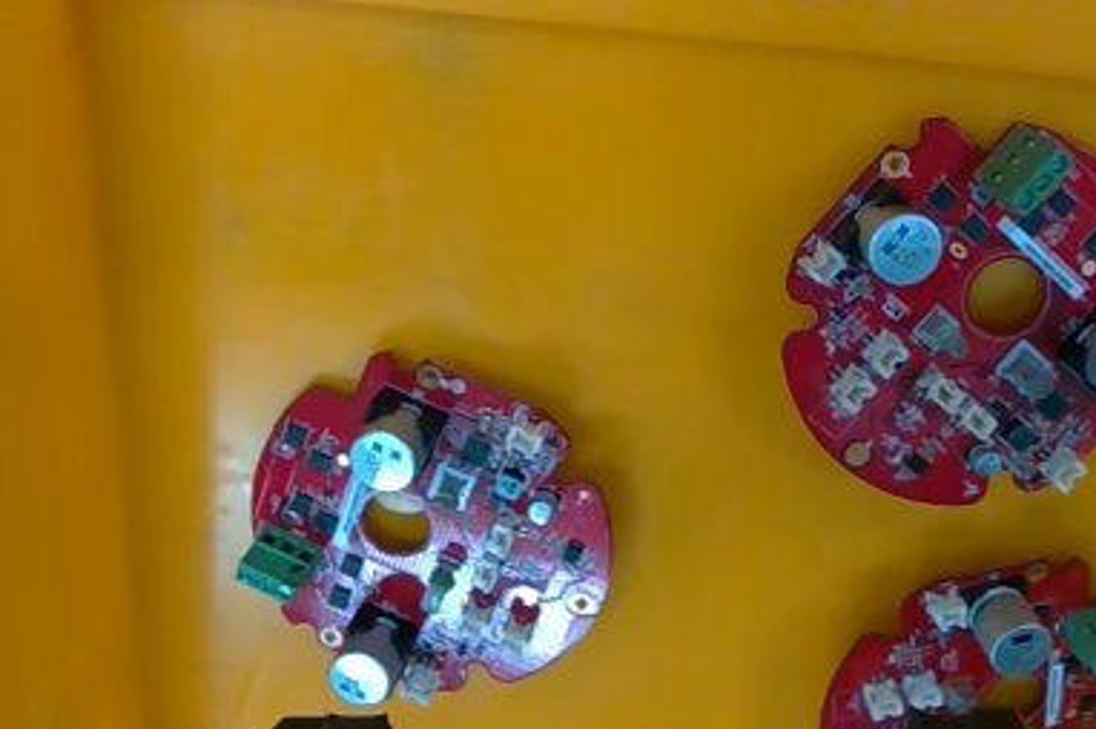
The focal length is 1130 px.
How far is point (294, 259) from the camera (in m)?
0.261
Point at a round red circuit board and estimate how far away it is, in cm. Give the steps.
Location: (483, 541)
Opposite edges: (276, 423), (583, 630)
Apparent size = √((583 - 276)² + (630 - 423)²) = 370 px
True size ≈ 9.2 cm
Distance = focal length × true size / apparent size = 1130 × 9.2 / 370 = 28.1 cm
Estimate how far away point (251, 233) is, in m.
0.259
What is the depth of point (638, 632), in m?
0.304
